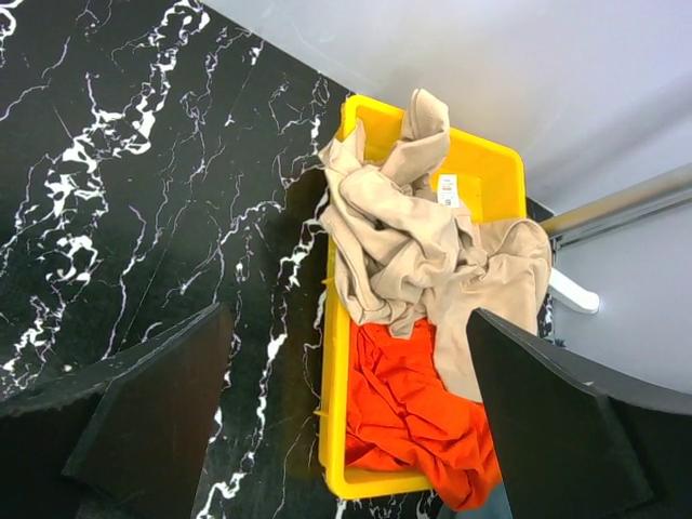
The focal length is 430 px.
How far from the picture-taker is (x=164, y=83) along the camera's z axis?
43.3cm

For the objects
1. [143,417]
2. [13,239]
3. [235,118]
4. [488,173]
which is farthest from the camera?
[488,173]

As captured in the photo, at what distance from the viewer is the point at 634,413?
0.062 m

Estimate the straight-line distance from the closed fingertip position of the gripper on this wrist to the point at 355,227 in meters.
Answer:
0.215

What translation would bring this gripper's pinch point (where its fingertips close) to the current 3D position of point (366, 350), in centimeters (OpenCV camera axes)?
(1.8, 6.8, 27.8)

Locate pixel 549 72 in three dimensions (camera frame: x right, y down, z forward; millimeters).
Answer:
(222, -213, 468)

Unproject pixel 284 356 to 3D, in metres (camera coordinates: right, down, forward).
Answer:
(-0.064, 0.090, 0.412)

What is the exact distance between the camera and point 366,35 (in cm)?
47.7

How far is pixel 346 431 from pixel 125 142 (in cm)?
34.2

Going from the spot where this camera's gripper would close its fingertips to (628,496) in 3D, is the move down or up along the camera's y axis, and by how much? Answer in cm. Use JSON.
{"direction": "down", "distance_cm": 1.7}

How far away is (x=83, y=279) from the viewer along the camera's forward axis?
13.78 inches

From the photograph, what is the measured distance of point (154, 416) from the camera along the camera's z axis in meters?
0.094

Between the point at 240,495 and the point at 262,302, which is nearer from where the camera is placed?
the point at 240,495

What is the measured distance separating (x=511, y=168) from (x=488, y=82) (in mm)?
106

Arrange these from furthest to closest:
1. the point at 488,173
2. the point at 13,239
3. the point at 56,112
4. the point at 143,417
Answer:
the point at 488,173, the point at 56,112, the point at 13,239, the point at 143,417

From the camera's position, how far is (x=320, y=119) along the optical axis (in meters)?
0.516

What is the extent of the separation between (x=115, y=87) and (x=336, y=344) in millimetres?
328

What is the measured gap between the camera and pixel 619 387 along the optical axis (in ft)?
0.259

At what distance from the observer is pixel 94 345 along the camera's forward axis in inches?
13.40

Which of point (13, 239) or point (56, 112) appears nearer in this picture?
point (13, 239)

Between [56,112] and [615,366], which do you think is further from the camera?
[615,366]

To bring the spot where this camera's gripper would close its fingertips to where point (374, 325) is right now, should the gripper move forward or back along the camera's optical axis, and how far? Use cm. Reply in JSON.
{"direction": "forward", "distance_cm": 26.1}

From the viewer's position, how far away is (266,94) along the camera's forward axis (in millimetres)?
489

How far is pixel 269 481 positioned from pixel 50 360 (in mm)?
205

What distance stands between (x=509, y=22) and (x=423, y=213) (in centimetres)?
23.9

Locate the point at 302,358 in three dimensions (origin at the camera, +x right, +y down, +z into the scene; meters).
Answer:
(-0.048, 0.093, 0.419)

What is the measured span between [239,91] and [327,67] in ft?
0.404
